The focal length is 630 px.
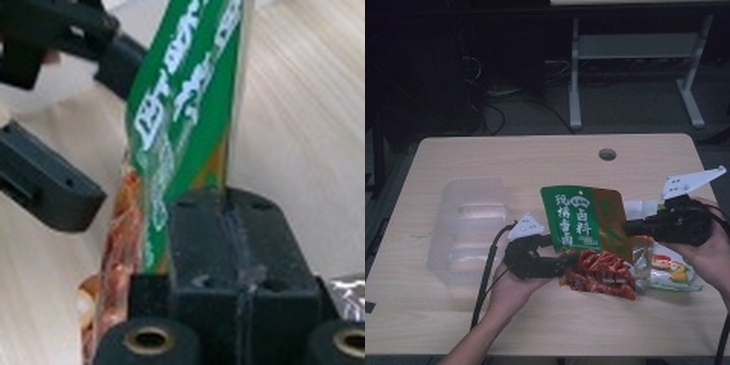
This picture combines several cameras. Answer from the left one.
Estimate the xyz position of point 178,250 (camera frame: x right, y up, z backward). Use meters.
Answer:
(-0.001, -0.009, -0.087)

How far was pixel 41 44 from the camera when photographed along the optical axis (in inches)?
9.88

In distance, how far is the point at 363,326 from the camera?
2.92 inches

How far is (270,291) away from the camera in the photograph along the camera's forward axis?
0.250 ft

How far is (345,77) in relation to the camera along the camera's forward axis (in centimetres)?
35.5

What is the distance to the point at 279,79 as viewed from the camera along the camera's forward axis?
362 millimetres

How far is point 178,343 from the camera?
0.07 m

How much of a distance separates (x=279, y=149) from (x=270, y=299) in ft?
0.85

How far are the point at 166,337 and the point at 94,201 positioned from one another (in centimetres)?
13.2

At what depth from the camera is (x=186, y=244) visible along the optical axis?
0.291 feet

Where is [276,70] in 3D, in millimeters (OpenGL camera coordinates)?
(54, 64, -367)

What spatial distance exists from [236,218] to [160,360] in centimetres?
3.6

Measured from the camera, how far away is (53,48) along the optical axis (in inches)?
9.91

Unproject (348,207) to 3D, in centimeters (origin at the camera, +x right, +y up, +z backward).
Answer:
(7.9, -1.2, -30.3)

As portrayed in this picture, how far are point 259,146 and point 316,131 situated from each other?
0.03m

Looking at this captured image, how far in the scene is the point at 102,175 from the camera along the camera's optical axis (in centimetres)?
33.9

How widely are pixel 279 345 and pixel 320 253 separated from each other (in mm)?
220
